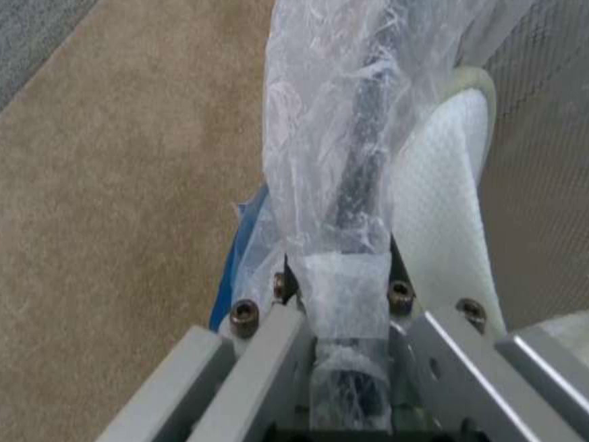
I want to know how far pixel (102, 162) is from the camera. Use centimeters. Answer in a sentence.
Relative to the camera, pixel (102, 162) sits at a depth of 42.1 centimeters.
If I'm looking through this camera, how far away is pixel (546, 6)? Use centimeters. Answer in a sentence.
The distance between the lens and pixel (546, 6) is 15.3 centimeters.
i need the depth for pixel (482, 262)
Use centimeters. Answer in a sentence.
The distance from the camera to pixel (482, 262) is 15.0 centimeters.
